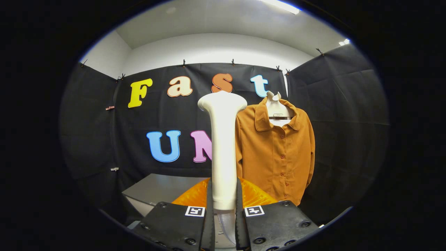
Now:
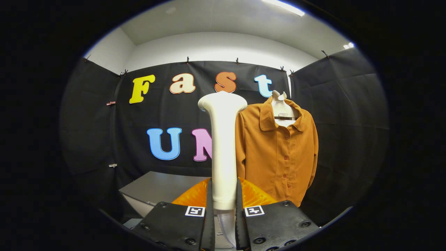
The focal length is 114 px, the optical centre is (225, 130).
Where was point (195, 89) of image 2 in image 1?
[192, 92]
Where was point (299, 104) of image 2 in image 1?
[294, 103]
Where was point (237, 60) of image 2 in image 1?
[232, 62]
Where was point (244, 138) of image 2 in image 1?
[240, 138]
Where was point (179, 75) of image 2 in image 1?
[176, 78]
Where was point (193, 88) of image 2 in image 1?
[191, 90]
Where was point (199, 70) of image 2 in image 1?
[196, 73]
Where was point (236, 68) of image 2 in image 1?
[232, 69]
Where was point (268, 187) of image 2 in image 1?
[266, 186]
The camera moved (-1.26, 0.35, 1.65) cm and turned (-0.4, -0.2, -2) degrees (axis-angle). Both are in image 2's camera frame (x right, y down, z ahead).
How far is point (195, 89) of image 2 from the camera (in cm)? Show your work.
Same point in image 1: (192, 92)
Lens distortion: too large to triangulate
Estimated depth ≈ 90.9 cm
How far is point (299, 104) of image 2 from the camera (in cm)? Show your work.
Same point in image 1: (294, 103)
Lens distortion: too large to triangulate
Estimated depth ≈ 102.6 cm
